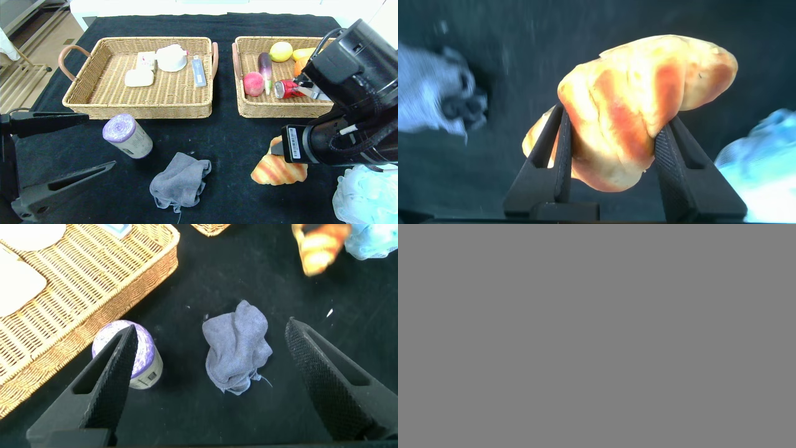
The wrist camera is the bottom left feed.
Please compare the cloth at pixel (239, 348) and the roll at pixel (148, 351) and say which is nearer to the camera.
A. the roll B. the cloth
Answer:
A
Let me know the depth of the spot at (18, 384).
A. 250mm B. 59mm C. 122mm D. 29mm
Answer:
A
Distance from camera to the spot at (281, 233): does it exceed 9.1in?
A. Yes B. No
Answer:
A
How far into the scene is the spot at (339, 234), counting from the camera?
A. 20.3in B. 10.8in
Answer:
B
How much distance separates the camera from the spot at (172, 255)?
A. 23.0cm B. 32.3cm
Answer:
B
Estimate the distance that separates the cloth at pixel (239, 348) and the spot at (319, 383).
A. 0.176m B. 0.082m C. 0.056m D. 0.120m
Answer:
A
